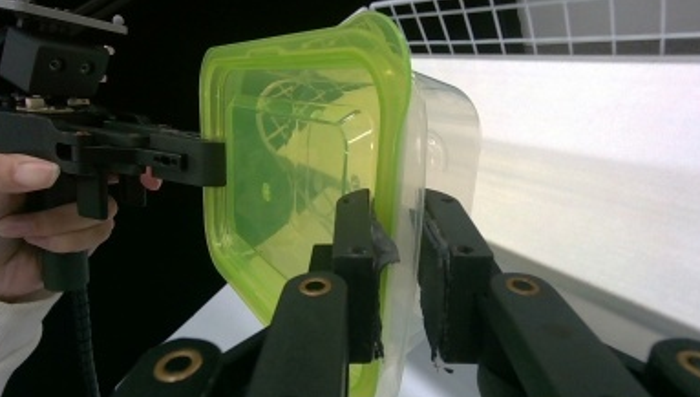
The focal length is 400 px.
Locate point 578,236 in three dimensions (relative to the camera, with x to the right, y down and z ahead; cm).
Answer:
(19.8, 3.3, 33.7)

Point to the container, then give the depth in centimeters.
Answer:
(286, 138), 18.9 centimeters

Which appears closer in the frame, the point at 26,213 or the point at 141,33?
the point at 26,213

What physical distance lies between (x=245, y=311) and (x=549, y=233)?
37.9 cm

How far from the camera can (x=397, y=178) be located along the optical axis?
0.09 meters

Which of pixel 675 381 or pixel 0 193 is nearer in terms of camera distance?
pixel 675 381

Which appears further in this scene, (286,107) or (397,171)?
(286,107)

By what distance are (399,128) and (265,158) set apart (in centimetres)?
12.5

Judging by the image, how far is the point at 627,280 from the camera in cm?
31.0

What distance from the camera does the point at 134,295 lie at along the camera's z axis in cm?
114.6

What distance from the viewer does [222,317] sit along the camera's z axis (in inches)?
21.13

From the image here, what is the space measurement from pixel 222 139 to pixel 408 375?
0.898 feet

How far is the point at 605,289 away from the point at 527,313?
12.78 inches

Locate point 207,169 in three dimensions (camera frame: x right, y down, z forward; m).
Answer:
(-0.077, -0.016, 0.216)

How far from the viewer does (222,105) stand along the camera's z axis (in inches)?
8.56

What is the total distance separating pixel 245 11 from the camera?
3.548ft

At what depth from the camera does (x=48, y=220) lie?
8.57 inches

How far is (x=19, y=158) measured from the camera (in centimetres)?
18.7
